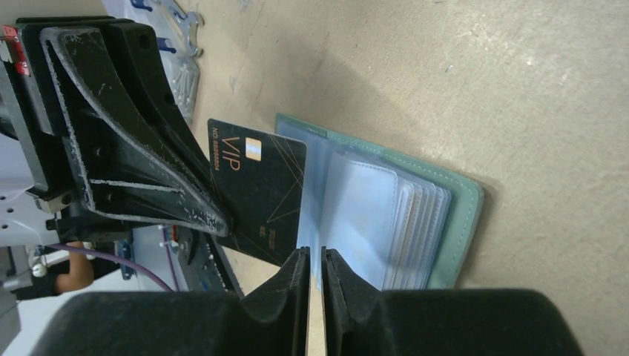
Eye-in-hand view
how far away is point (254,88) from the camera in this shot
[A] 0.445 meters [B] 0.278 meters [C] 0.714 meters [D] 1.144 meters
[B]

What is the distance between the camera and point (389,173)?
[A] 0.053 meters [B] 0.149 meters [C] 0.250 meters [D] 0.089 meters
[B]

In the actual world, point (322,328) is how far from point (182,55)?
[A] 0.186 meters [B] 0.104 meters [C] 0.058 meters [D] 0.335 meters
[D]

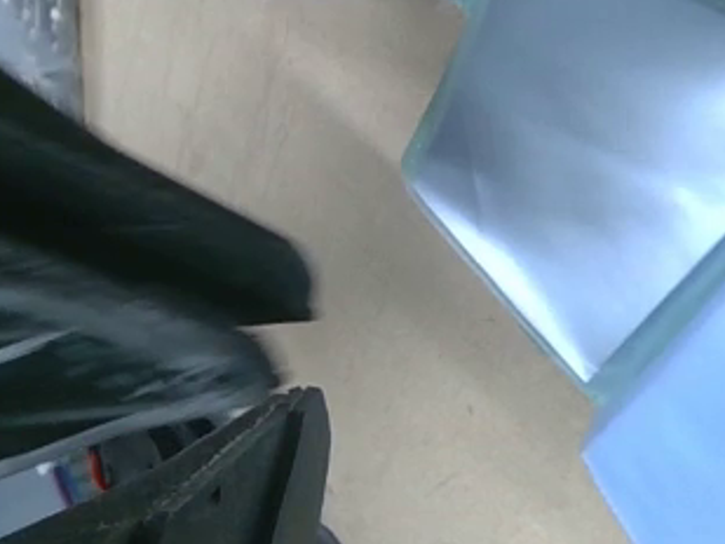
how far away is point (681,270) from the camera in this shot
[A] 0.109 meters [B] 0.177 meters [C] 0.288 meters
[B]

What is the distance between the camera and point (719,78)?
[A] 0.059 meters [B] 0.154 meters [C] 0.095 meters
[B]

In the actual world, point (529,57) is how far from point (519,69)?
0.004 meters.

